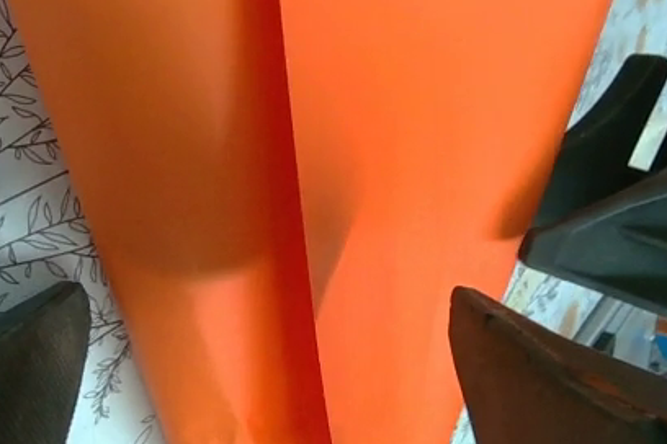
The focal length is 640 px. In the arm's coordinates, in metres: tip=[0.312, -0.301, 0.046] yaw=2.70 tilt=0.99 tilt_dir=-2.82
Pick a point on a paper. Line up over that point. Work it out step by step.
Paper: at (398, 150)
Going straight down, the gripper lands at: (265, 297)
Offset right in the image ≈ 0.043 m
Offset up in the image ≈ 0.030 m
Image right, in the arm's axes = (cos(yaw), sin(yaw)) = (cos(2.70), sin(2.70)) = (-0.904, 0.427)
Image up, in the arm's axes = (-sin(yaw), cos(yaw)) = (-0.427, -0.904)
Move = offset right × image right + offset up × image up = 0.043 × (-0.904, 0.427) + 0.030 × (-0.427, -0.904) = (-0.052, -0.009) m
New position = tip + move = (0.312, -0.301) + (-0.052, -0.009) = (0.260, -0.310) m
Distance to move = √((-0.052)² + (-0.009)²) = 0.053 m
Lined up before the move (within 0.02 m)? 0.053 ≥ 0.02, so no
